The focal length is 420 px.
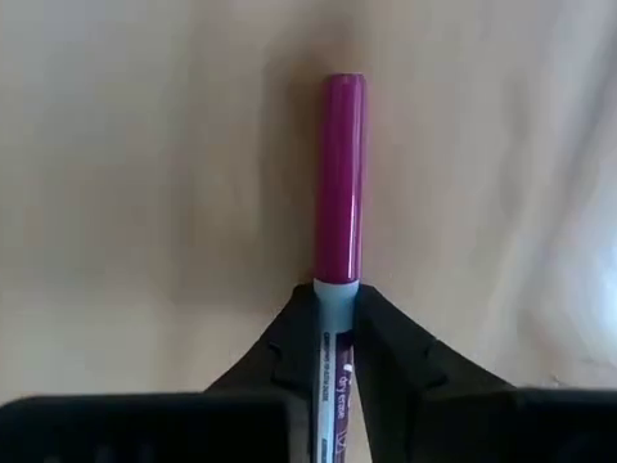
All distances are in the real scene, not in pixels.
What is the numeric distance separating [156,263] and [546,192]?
0.331 ft

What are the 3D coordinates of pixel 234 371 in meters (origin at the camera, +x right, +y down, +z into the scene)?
(-0.011, 0.021, 0.063)

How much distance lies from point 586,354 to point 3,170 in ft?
0.544

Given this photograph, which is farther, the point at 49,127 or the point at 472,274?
the point at 472,274

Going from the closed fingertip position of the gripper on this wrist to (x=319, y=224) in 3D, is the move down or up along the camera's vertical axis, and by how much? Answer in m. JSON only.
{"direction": "up", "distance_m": 0.020}

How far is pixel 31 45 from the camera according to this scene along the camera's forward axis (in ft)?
0.272

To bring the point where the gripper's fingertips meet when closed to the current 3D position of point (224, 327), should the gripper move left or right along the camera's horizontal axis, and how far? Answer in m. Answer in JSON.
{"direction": "left", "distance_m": 0.030}

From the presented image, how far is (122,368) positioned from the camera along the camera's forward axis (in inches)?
4.29

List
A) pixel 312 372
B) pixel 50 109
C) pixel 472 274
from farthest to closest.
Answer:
pixel 472 274 > pixel 50 109 > pixel 312 372

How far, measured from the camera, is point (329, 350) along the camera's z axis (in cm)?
9.8

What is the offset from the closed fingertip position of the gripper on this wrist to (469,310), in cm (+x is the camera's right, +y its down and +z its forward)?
(3.8, 0.3, 0.9)

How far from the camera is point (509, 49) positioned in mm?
96

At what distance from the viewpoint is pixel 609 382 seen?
0.134 metres

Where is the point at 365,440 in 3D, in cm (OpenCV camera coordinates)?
(1.7, 6.3, 12.5)

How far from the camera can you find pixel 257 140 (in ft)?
0.312

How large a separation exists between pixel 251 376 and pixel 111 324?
0.060m

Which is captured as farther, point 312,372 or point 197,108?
point 197,108

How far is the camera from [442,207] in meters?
0.107

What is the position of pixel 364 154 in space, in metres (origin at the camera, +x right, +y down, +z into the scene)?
(0.013, -0.017, 0.095)

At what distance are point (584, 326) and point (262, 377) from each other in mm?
110

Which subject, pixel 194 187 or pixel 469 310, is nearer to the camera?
pixel 194 187

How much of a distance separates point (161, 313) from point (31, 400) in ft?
0.239

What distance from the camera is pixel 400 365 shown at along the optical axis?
6.5 centimetres

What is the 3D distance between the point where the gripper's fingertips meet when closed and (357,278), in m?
0.014

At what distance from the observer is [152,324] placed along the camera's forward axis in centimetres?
10.6

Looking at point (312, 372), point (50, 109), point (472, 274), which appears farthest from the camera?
point (472, 274)
